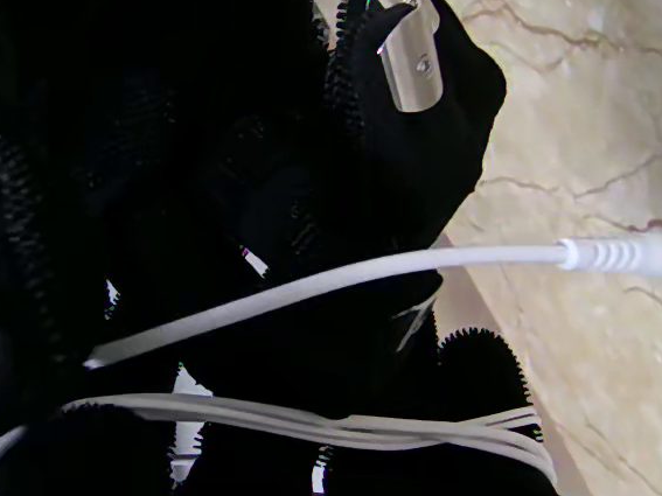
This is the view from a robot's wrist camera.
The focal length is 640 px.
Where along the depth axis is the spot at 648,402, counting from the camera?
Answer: Roughly 35.9 cm.
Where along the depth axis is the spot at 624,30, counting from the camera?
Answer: Roughly 29.0 cm.
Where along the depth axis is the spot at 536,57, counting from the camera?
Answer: Roughly 36.4 cm.
